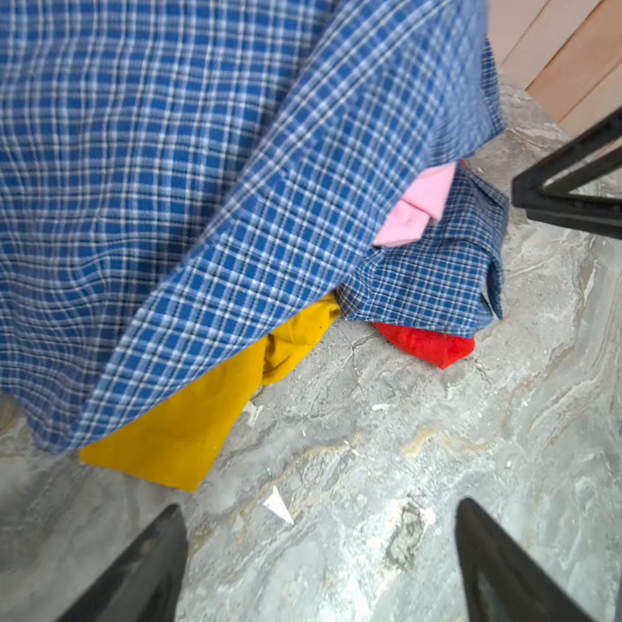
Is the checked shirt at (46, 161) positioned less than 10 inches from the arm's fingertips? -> Yes
